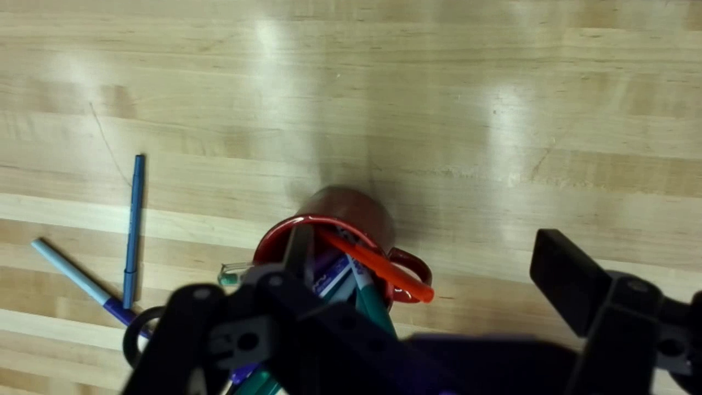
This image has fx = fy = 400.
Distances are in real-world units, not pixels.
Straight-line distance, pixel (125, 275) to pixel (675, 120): 45 cm.
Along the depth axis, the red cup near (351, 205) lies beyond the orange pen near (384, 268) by 5 cm.
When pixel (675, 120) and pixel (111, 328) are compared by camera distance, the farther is pixel (111, 328).
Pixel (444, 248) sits 31 cm from the camera.
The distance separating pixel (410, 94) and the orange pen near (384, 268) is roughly 13 cm.
